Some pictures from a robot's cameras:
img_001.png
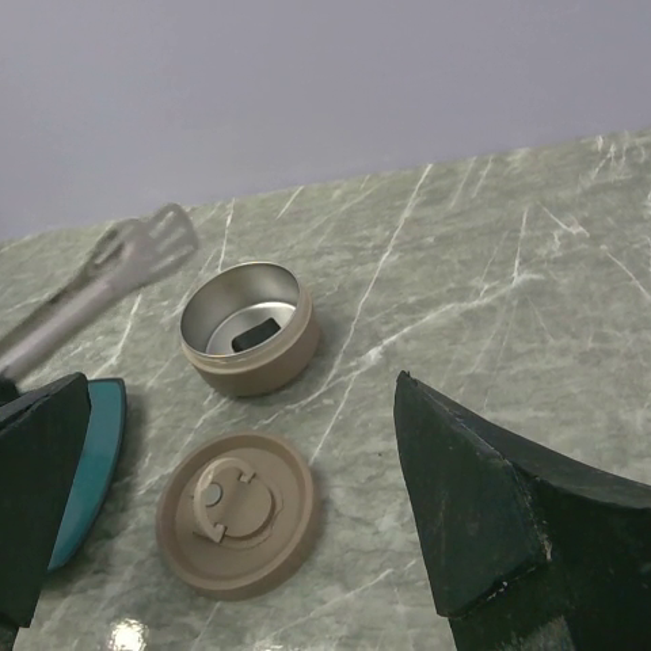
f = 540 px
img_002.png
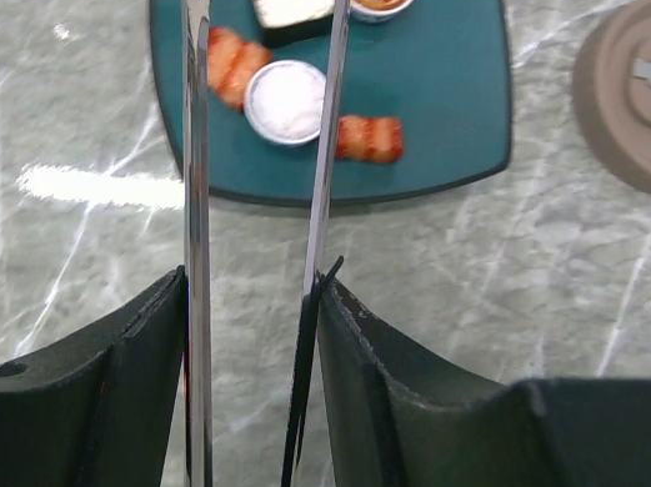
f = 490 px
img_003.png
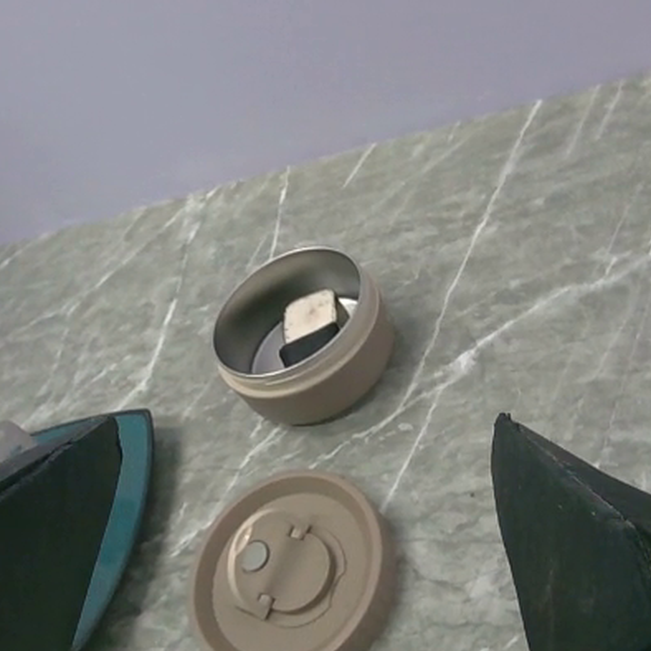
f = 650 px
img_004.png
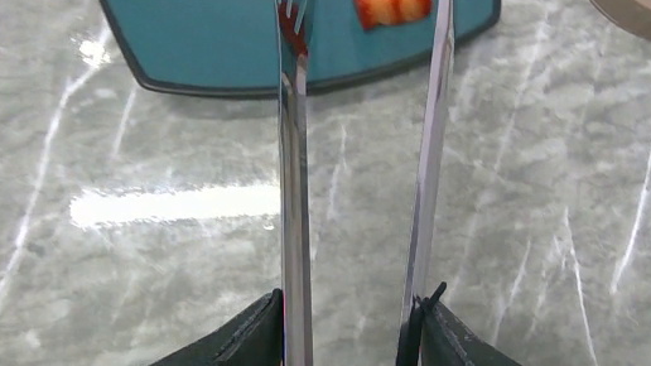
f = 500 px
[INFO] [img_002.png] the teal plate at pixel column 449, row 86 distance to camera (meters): 0.259
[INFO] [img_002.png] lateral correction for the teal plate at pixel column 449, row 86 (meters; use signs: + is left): -0.098
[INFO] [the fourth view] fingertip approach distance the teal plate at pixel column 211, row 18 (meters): 0.141
